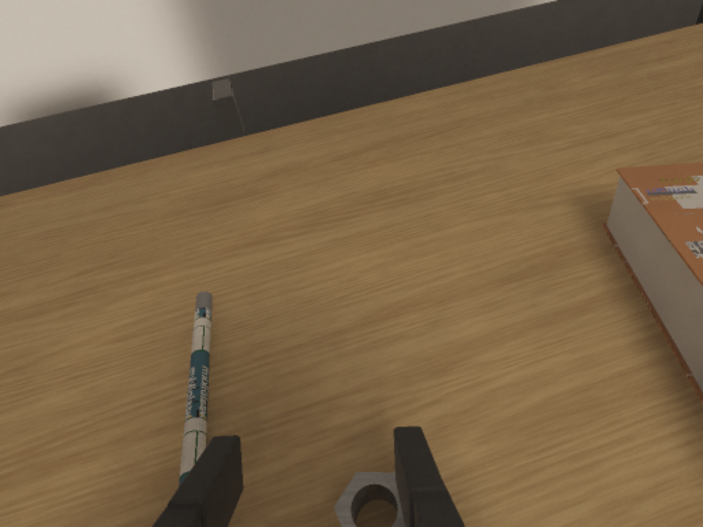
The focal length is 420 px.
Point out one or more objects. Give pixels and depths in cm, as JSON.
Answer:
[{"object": "nut", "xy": [365, 494], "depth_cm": 12.0}, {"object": "pen", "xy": [197, 386], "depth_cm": 15.8}]

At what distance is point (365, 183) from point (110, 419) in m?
0.195

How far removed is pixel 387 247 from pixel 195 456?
13.1 cm

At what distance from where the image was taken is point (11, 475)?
0.148 metres

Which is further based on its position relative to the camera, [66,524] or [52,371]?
[52,371]

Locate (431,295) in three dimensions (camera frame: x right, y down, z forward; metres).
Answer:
(0.036, 0.014, 0.187)

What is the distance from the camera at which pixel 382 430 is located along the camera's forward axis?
0.461ft

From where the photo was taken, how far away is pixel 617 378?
5.61 inches

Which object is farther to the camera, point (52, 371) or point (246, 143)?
point (246, 143)

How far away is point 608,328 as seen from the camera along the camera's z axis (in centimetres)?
15.9

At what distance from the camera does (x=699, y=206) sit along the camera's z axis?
15.9 centimetres

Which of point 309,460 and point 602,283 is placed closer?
point 309,460

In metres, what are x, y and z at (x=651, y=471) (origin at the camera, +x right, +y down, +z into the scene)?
(0.085, 0.059, 0.119)

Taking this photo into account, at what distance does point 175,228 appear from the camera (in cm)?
27.2

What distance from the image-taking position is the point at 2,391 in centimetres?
18.1

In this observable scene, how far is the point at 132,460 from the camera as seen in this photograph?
5.74 inches

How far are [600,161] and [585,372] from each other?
0.546ft

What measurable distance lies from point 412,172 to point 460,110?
0.380 ft
